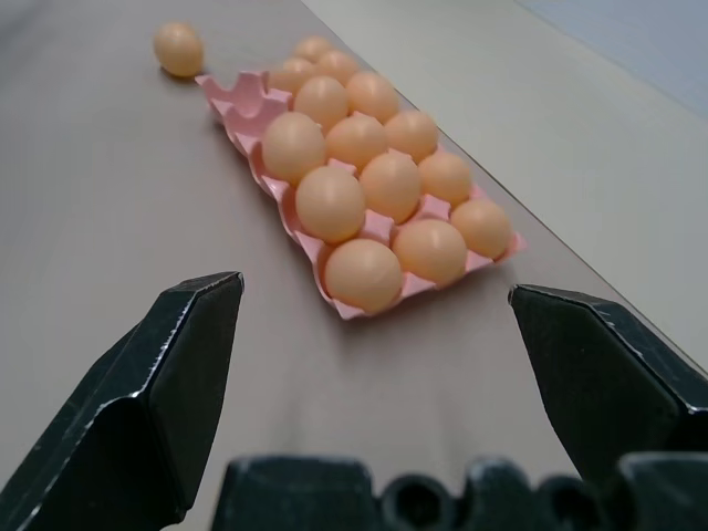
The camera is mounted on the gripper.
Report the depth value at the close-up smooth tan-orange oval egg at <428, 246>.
237 mm
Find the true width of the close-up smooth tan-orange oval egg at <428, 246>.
40 mm
